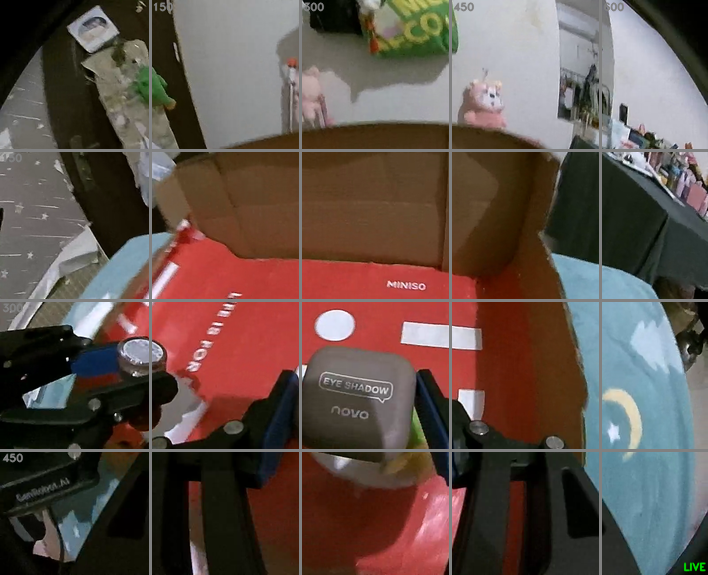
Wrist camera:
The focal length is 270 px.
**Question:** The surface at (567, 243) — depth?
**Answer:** 0.921m

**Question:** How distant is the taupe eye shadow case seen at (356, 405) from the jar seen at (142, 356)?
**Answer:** 0.111m

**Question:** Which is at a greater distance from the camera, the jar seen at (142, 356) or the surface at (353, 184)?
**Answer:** the surface at (353, 184)

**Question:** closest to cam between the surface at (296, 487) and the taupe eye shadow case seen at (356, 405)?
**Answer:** the taupe eye shadow case seen at (356, 405)

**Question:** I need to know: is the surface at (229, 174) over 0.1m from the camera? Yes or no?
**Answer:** yes

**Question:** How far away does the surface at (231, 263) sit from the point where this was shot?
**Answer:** 0.297m

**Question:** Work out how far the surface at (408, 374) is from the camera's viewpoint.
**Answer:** 0.107m

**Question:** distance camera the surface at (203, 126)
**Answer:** 1.067m

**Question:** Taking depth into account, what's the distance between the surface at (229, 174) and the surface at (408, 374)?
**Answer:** 0.240m

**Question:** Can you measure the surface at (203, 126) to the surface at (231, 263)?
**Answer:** 1.393m

